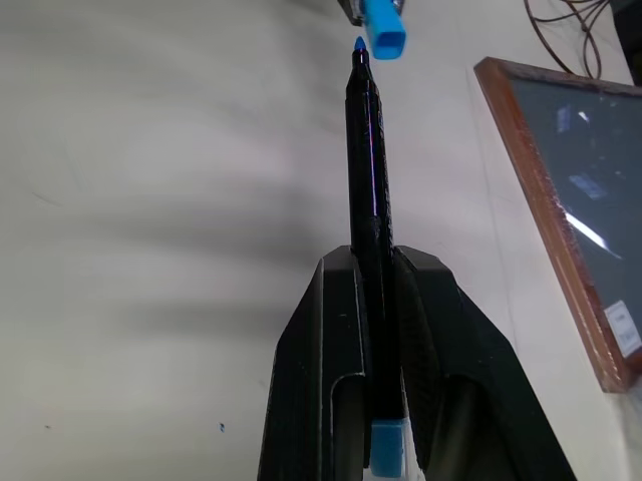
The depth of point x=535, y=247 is 0.34 metres.
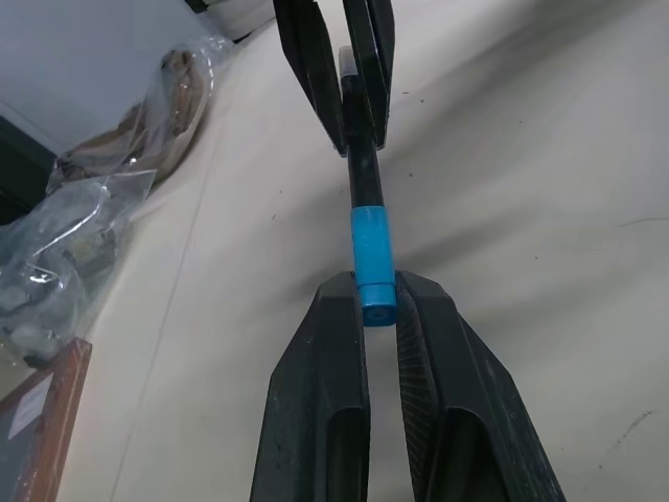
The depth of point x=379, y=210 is 0.11 metres.
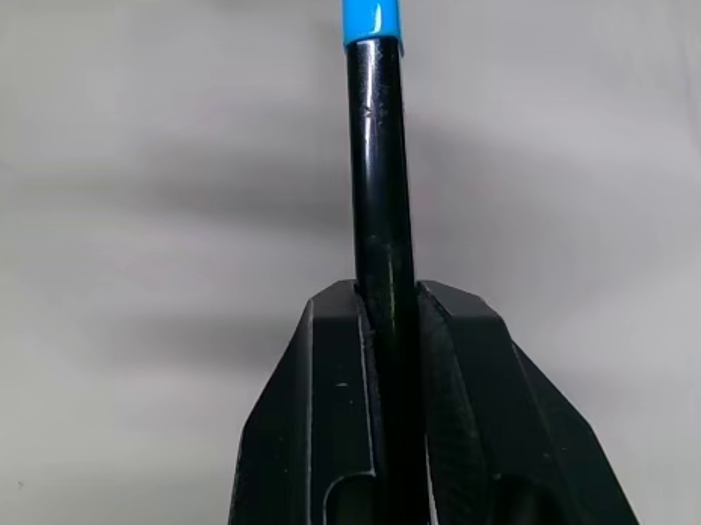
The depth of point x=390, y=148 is 0.10 metres.
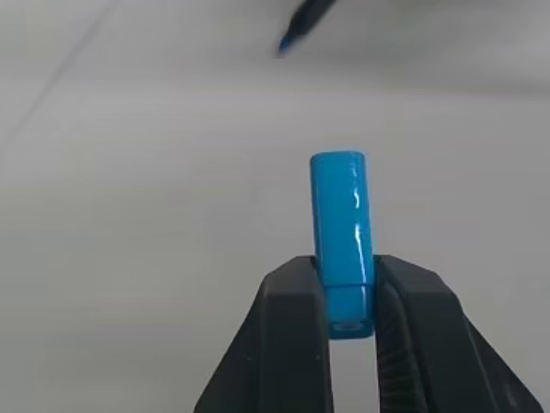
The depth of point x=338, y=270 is 0.09 metres.
